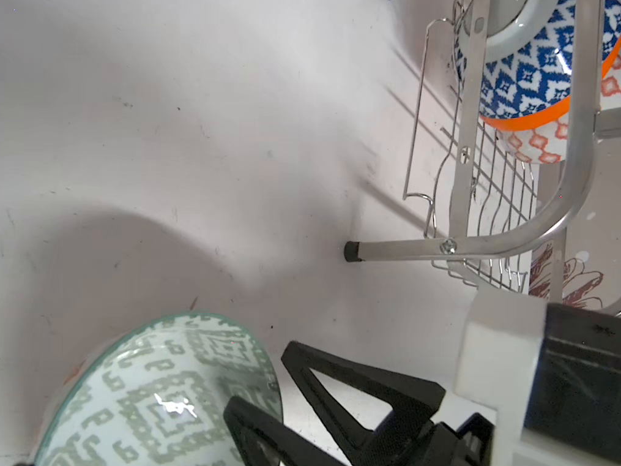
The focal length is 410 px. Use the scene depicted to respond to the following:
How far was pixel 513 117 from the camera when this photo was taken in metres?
0.362

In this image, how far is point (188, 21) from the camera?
0.223 m

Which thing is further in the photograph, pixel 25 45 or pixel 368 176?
pixel 368 176

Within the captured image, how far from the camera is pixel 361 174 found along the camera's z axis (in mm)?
361

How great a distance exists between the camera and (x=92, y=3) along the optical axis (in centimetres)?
18.0

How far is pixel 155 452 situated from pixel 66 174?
0.130 meters

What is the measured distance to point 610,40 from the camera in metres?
0.323

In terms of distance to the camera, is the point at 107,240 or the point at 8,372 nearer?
the point at 8,372

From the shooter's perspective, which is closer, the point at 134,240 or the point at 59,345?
the point at 59,345

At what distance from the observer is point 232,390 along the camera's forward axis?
20.0 cm

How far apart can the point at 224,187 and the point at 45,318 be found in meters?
0.119

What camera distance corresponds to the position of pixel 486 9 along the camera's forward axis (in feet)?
1.088

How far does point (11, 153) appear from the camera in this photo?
152mm

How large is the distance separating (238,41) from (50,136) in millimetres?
131

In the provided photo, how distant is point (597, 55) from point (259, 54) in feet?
0.635

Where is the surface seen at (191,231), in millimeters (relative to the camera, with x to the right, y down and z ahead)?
(-68, -1, 224)

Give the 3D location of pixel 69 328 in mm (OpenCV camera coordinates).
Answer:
(-110, 41, 170)

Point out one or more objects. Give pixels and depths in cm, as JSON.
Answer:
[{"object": "blue-patterned bowl", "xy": [543, 65], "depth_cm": 32.5}, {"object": "orange bowl", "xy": [543, 145], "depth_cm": 41.4}]
